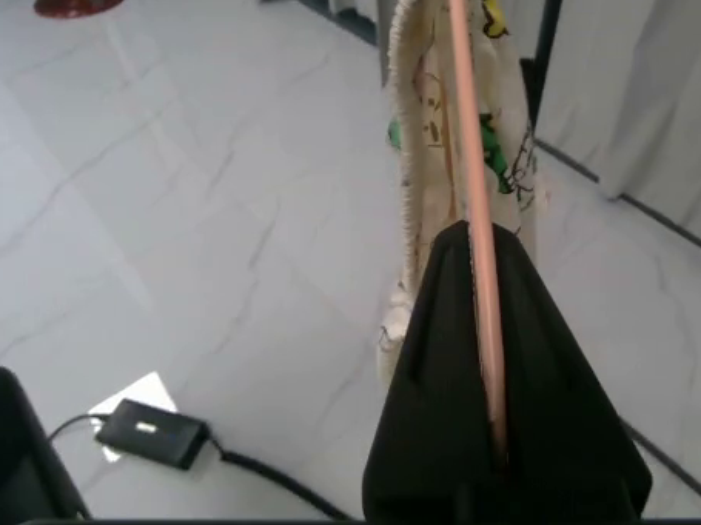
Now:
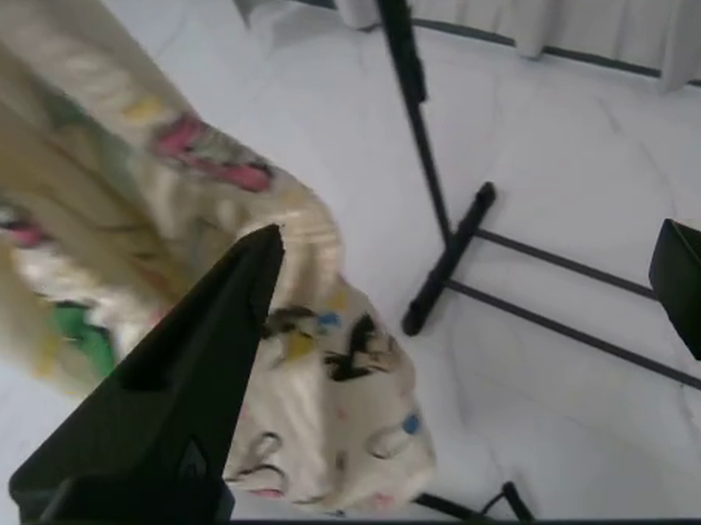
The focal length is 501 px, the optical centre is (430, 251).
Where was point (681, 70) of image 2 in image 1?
out of view
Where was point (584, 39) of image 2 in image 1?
[660, 199]
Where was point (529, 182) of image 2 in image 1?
[571, 304]
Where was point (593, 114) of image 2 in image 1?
[647, 266]
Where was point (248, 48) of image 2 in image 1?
[372, 101]
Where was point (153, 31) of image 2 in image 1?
[298, 58]
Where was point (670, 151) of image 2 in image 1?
out of view
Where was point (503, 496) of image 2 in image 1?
out of view
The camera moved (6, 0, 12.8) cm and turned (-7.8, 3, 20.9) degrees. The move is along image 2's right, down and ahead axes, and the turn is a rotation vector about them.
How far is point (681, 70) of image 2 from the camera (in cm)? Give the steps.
In image 1: out of view, so can't triangulate
Estimated depth: about 122.1 cm
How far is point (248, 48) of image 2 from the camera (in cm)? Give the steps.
In image 1: (372, 101)
Lens distortion: small
Corrected for the turn = (372, 101) rotated by (7.8, -3, -20.9) degrees = (277, 61)
Shift in x = 277 - 248 = 29 px
Pixels from centre = 277 - 430 = -153 px
Depth = (focal length * move right - pixels from centre * move ahead) / shift = (501 * 6 - (-153) * 12.8) / 29 = (3006 - (-1958.4)) / 29 = 4964.4 / 29 = 171.2 cm
